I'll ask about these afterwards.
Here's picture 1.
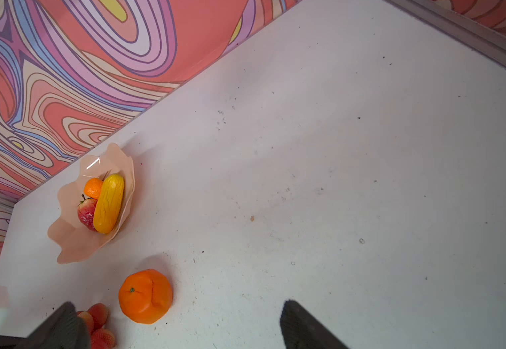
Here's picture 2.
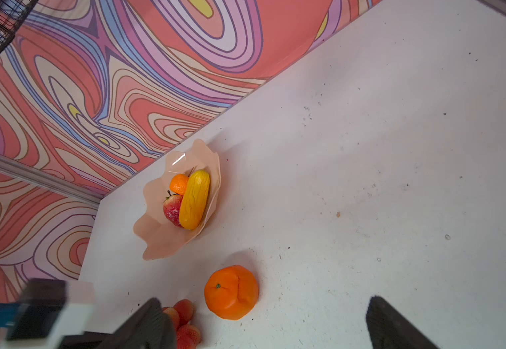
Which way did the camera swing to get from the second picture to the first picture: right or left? right
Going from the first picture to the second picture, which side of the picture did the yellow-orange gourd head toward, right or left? right
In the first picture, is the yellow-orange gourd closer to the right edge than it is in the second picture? no
